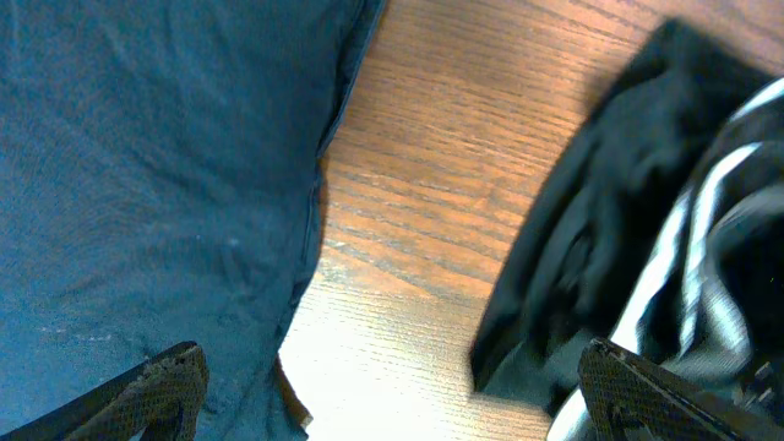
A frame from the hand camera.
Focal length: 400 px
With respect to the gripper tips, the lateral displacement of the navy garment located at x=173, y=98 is 10 cm left.
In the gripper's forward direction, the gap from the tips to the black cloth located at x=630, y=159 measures 18 cm.
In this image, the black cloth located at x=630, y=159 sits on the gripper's right.
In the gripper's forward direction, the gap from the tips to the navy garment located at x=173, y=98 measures 11 cm.
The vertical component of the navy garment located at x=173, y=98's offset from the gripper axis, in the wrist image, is 4 cm up.
